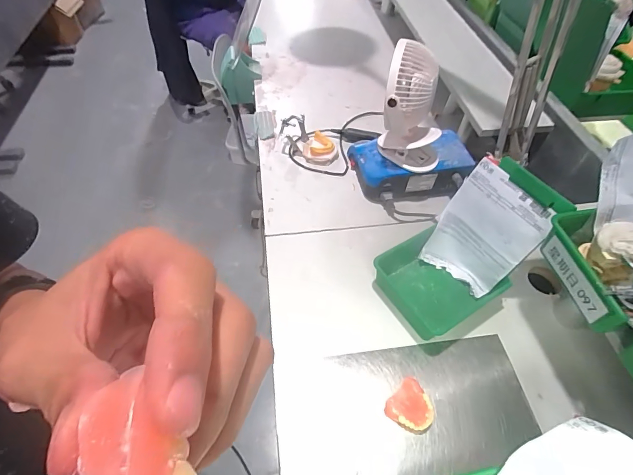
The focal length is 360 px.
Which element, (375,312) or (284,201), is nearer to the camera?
(375,312)

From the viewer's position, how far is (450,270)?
643 millimetres

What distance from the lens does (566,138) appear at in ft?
2.137

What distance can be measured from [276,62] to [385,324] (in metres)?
0.869

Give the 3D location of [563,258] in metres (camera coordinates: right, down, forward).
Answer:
(0.324, 0.027, 0.465)

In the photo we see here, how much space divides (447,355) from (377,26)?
1.216 meters

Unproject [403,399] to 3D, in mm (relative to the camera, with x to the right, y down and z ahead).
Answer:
(123, 229, 504)

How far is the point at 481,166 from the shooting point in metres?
0.560

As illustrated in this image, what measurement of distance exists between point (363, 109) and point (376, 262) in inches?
20.21

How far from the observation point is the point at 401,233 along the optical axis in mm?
695

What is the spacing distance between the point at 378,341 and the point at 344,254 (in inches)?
6.70

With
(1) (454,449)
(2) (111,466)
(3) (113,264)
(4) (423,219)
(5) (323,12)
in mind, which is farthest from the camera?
(5) (323,12)

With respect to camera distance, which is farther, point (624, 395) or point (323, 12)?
point (323, 12)

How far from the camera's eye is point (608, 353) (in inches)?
21.77

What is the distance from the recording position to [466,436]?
50.1 cm

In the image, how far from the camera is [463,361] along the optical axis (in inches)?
22.00

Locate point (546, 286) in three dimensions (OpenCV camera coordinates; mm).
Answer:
(419, 88, 649)

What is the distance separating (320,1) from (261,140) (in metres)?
0.961

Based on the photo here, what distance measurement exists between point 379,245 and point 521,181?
25.6 cm

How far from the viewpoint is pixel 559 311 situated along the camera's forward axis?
23.86 inches

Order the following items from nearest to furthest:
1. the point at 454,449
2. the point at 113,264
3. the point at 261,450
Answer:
the point at 113,264, the point at 454,449, the point at 261,450

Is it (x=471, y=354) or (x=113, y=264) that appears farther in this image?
(x=471, y=354)

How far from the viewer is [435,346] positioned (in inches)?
22.28
